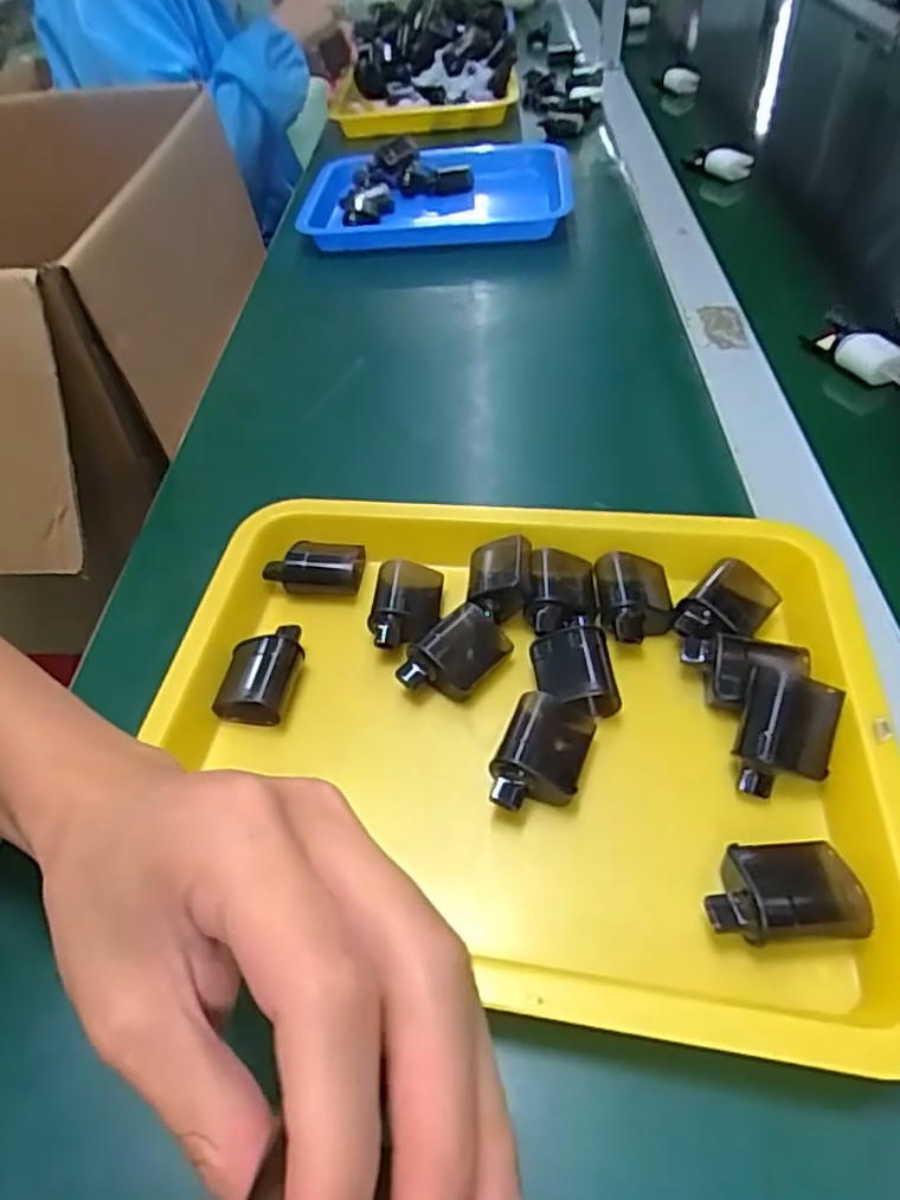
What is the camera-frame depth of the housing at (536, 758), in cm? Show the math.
Opposite edges: (546, 693), (510, 811)
True size across the line of sight ≈ 5.7 cm
Size in the image = √((546 − 510)² + (811 − 693)²) = 123 px
Focal length ≈ 740 px
Distance from the camera = focal length × true size / size in the image = 740 × 5.7 / 123 = 34.3 cm
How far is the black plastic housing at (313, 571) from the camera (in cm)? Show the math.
Opposite edges: (264, 566), (362, 574)
True size across the line of sight ≈ 5.8 cm
Size in the image = √((362 − 264)² + (574 − 566)²) = 98 px
Distance from the camera = focal length × true size / size in the image = 740 × 5.8 / 98 = 43.8 cm
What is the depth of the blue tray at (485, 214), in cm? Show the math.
Opposite edges: (300, 207), (573, 191)
True size across the line of sight ≈ 30.1 cm
Size in the image = √((573 − 300)² + (207 − 191)²) = 273 px
Distance from the camera = focal length × true size / size in the image = 740 × 30.1 / 273 = 81.6 cm
